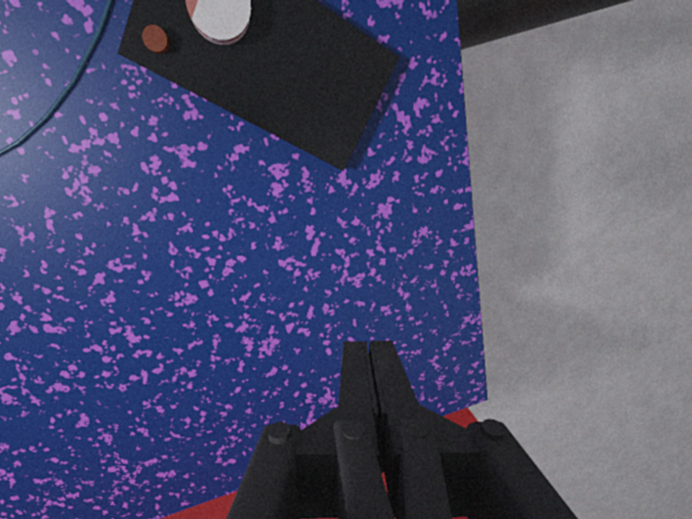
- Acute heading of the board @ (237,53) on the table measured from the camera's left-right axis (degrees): 28
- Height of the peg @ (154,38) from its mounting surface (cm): 1
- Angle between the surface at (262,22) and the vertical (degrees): 90
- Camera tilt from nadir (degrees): 25
